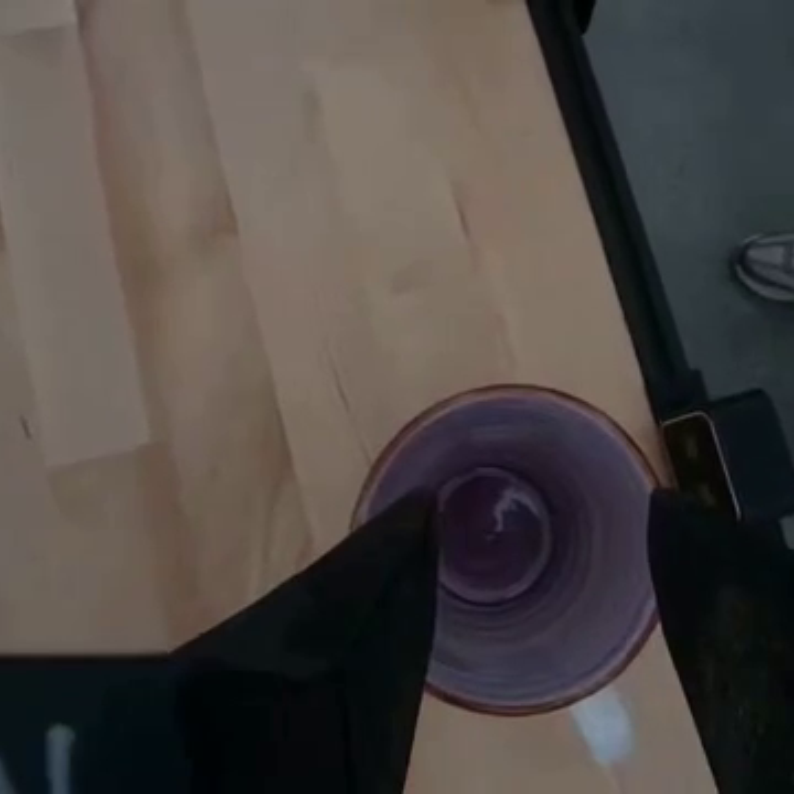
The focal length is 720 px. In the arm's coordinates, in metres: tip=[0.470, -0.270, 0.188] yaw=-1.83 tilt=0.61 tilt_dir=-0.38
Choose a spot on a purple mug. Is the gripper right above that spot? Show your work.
Purple mug: at (508, 541)
Going straight down, the gripper lands at: (482, 565)
Offset right in the image ≈ 0.010 m
Offset up in the image ≈ 0.010 m
Image right, in the arm's axes = (cos(yaw), sin(yaw)) = (cos(-1.83), sin(-1.83)) = (-0.256, -0.967)
Image up, in the arm's axes = (-sin(yaw), cos(yaw)) = (0.967, -0.256)
Move = offset right × image right + offset up × image up = 0.010 × (-0.256, -0.967) + 0.010 × (0.967, -0.256) = (0.007, -0.012) m
Goal = tip + move = (0.470, -0.270) + (0.007, -0.012) = (0.477, -0.282) m
Length of the move = √(0.007² + (-0.012)²) = 0.014 m
Lined up (within 0.02 m)? 0.014 < 0.02, so yes
